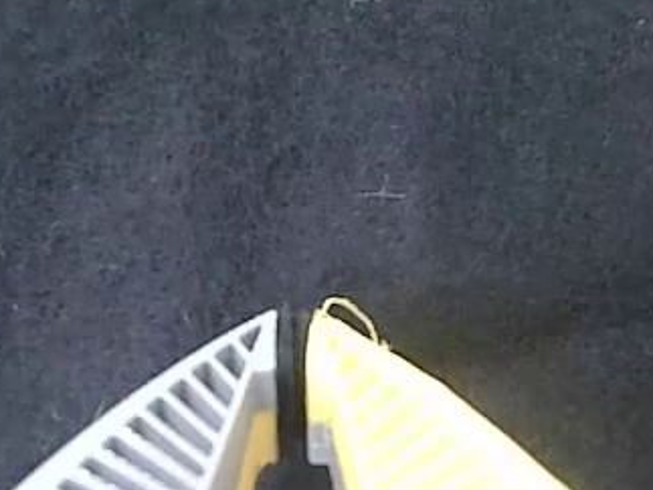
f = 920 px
From the camera's point of view, is the point at <308, 327> more than 6 centimetres away? True or false?
True.
If you measured straight from the point at <215, 35> to the point at <573, 418> with a ruler, what would you get, in centimeters?
7.6 centimetres.
What's the camera's distance to the point at <106, 264>, in centimeters?
13.4 centimetres.
which of the point at <215, 35> and the point at <348, 412> does the camera see from farther away
The point at <215, 35>.
what depth is the point at <243, 96> at
[centimeters]
13.6 centimetres.
Along the viewing direction, how far away is the point at <573, 418>, in centimeters?
13.2 centimetres.
What is the true 3D distance from the point at <243, 96> to the point at <617, 397>, in centimeters?
7.0 centimetres.
